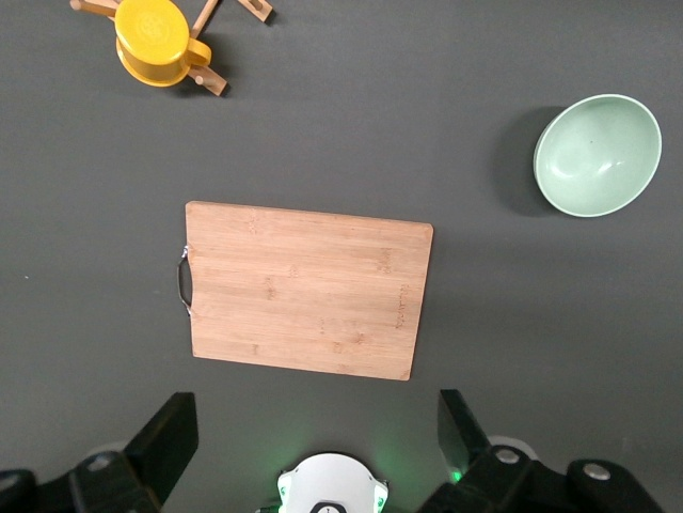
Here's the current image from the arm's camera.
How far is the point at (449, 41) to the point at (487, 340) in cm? 40.2 centimeters.
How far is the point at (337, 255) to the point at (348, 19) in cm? 28.9 centimeters.
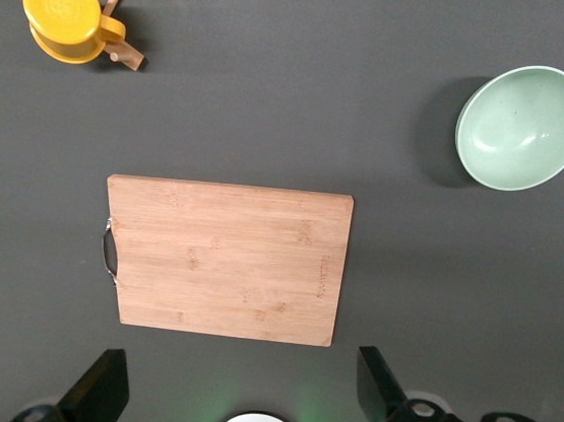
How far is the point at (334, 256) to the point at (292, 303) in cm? 9.9 centimeters.
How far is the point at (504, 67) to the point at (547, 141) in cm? 10.0 centimeters.
